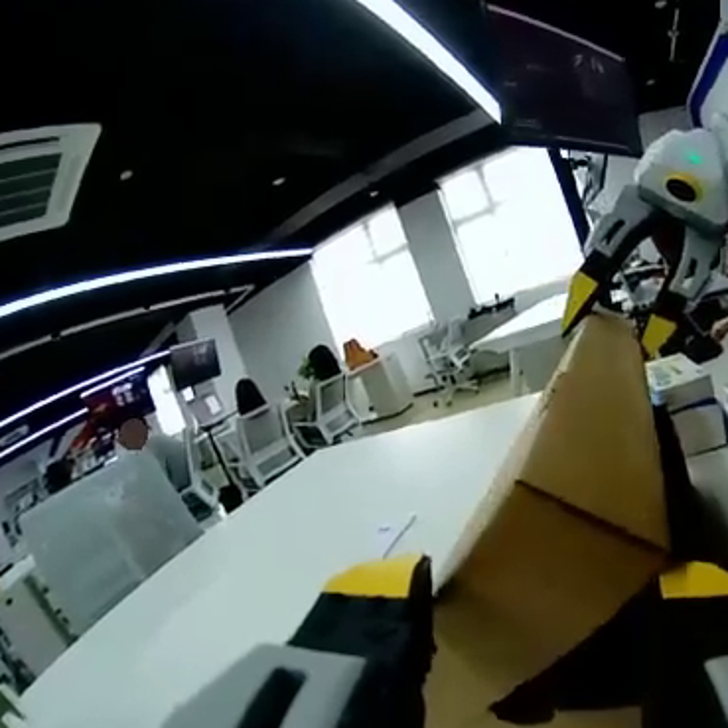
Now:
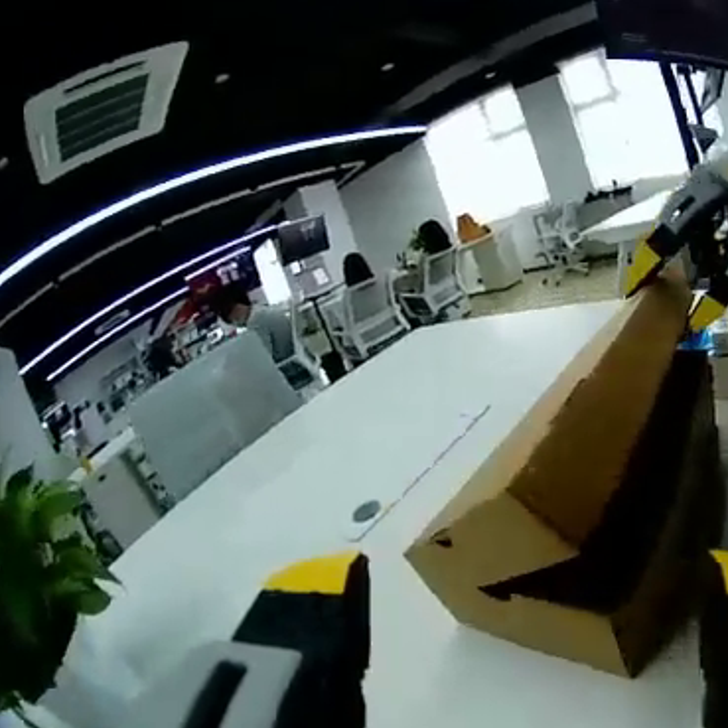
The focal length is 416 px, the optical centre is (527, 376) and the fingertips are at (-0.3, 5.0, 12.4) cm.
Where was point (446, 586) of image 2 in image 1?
[442, 725]
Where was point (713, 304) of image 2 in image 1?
[662, 324]
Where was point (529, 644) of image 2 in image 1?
out of view
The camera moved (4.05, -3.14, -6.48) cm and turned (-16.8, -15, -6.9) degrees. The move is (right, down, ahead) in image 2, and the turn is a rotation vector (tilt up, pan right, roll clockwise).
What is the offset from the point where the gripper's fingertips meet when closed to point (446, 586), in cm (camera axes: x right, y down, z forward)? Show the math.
Match in image 1: (442, 725)
Lens distortion: too large to triangulate
Estimated depth ≈ 25.0 cm
Right of the camera ≈ -5.4 cm
Down from the camera ≈ 14.2 cm
From the fingertips = (right, down, depth) - fingertips = (-5.4, 14.2, 25.0) - (-0.3, 5.0, 12.4) = (-5.1, 9.2, 12.6) cm
If I closed now, would that point be between the fingertips? no
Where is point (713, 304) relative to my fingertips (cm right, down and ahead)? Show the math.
Match in image 1: (662, 324)
Lens distortion: large, but it has little effect on this depth
Without the rotation = (662, 324) rotated by (16.8, 15, 6.9) degrees = (832, 202)
Parallax in x = 832 - 713 = 119 px
Pixels from centre = 832 - 527 = 305 px
Depth = (focal length * move right - pixels from centre * move ahead) / parallax = (416 * 4.05 - 305 * (-6.48)) / 119 = (1684.8 - (-1976.4)) / 119 = 3661.2 / 119 = 30.8 cm
Right of the camera ≈ 14.9 cm
Down from the camera ≈ -5.7 cm
From the fingertips = (right, down, depth) - fingertips = (14.9, -5.7, 30.8) - (-0.3, 5.0, 12.4) = (15.2, -10.7, 18.4) cm
If I closed now, would that point be between the fingertips? no
